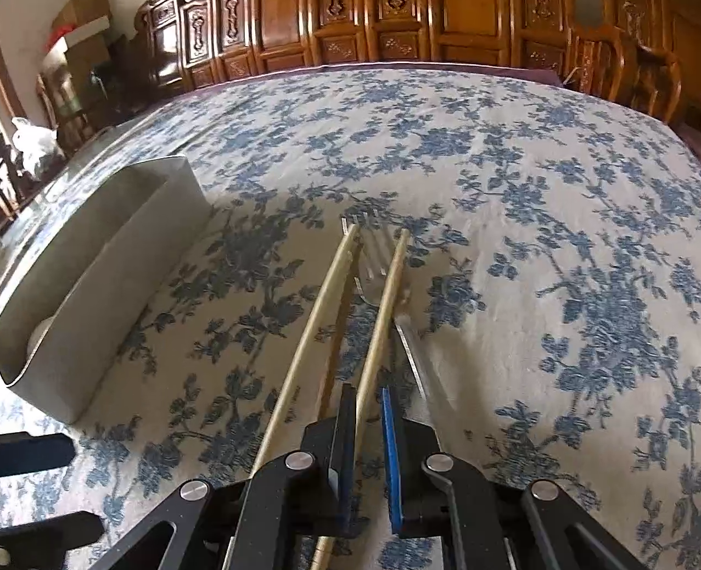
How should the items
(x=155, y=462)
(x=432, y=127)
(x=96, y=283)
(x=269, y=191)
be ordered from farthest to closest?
1. (x=432, y=127)
2. (x=269, y=191)
3. (x=96, y=283)
4. (x=155, y=462)

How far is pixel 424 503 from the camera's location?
6.5 cm

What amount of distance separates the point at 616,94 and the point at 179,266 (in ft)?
2.315

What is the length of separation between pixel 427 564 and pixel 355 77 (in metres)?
0.577

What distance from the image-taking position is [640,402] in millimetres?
108

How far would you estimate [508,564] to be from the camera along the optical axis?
40 millimetres

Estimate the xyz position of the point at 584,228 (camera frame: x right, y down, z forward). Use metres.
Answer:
(0.155, -0.041, 0.185)

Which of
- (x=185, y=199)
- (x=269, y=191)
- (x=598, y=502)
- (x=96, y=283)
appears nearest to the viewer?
(x=598, y=502)

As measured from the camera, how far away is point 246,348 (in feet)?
0.544

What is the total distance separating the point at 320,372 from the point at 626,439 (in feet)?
0.482

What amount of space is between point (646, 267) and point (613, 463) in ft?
0.442

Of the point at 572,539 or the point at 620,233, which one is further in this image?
the point at 620,233

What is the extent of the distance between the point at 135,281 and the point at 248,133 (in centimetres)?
25.3

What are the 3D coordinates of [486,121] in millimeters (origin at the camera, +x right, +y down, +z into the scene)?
(137, -172, 302)

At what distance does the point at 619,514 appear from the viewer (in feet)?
0.262

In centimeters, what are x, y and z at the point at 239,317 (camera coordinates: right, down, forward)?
(-6.2, 1.7, 18.1)

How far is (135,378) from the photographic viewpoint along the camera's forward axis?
6.49 inches

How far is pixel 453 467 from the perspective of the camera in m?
0.073

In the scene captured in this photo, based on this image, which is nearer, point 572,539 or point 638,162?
point 572,539

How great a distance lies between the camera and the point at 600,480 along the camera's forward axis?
9.3 cm

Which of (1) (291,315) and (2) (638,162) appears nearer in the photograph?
(1) (291,315)

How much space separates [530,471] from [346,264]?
0.453 ft

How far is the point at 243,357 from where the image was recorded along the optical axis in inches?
6.42
